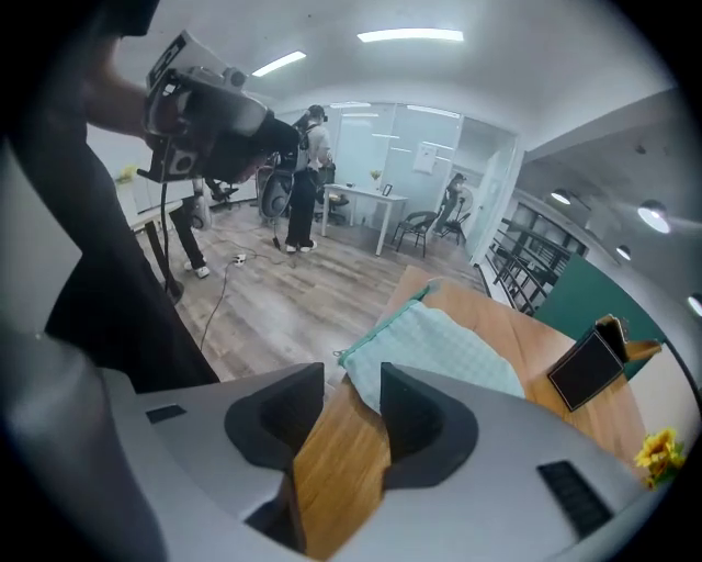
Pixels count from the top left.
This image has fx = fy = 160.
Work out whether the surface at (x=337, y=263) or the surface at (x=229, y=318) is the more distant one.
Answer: surface at (x=337, y=263)
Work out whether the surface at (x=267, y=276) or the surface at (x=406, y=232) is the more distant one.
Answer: surface at (x=406, y=232)
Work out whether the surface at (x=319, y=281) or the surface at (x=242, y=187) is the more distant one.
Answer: surface at (x=242, y=187)
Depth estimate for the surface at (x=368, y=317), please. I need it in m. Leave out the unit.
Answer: 1.3
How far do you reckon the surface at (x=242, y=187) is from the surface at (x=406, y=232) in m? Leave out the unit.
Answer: 3.8
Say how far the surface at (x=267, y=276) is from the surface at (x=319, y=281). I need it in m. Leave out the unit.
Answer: 0.5
